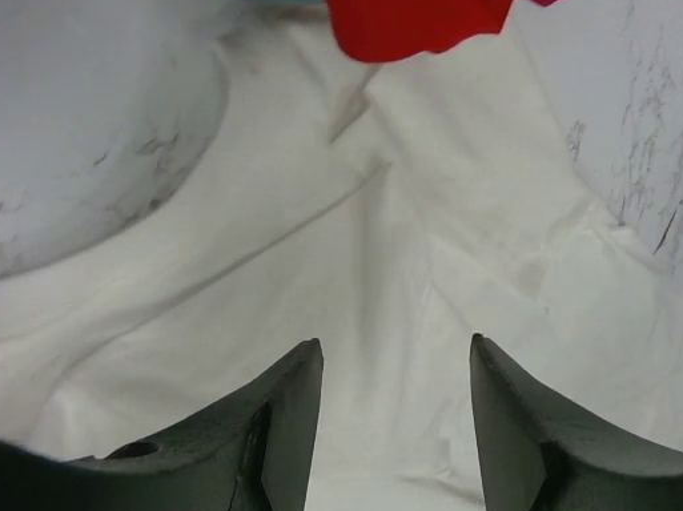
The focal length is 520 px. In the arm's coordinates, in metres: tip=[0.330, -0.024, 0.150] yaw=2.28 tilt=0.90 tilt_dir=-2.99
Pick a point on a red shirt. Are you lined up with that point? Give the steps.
Red shirt: pixel (405, 12)
Going straight down, the gripper lands at: (242, 289)
Error right in the picture ≈ 0.030 m
Error up in the picture ≈ 0.107 m
Picture right, in the arm's axes = (cos(yaw), sin(yaw)) = (cos(2.28), sin(2.28)) = (-0.651, 0.759)
Picture up, in the arm's axes = (-sin(yaw), cos(yaw)) = (-0.759, -0.651)
Move = error right · picture right + error up · picture up = 0.030 · (-0.651, 0.759) + 0.107 · (-0.759, -0.651) = (-0.101, -0.047) m
Goal = tip + move = (0.330, -0.024) + (-0.101, -0.047) = (0.229, -0.071) m
Length of the move = √((-0.101)² + (-0.047)²) = 0.111 m
Lined up (within 0.02 m)? 0.111 ≥ 0.02, so no
